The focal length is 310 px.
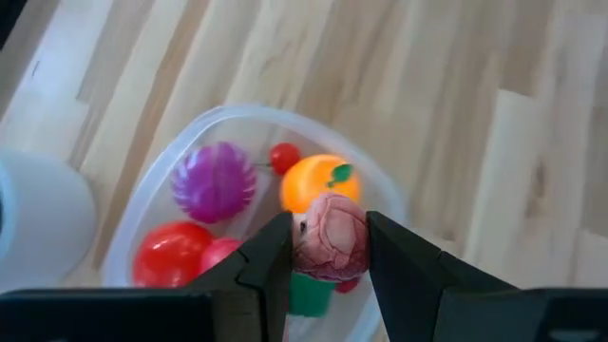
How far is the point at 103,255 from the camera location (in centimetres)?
22.6

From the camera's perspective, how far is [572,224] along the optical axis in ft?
0.788

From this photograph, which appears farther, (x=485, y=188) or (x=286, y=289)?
(x=485, y=188)

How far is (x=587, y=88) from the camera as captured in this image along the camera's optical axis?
0.840 ft

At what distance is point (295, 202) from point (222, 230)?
0.067 meters

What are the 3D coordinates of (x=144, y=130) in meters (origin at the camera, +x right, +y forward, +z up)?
(-0.122, 0.232, 0.033)

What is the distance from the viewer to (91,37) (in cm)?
23.4

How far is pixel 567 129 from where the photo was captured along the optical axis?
0.827ft

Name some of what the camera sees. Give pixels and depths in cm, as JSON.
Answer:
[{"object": "pink toy fruit", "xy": [331, 237], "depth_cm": 9.6}]

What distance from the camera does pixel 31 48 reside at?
0.235 metres

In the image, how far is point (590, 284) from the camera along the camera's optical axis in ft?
0.778

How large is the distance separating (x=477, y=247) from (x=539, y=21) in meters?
0.199

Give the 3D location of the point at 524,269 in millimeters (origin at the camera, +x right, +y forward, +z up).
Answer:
(169, 236, -74)

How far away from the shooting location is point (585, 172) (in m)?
0.246

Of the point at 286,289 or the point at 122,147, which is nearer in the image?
the point at 286,289

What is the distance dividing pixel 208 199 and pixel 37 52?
191mm

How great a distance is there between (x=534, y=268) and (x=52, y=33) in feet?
1.363
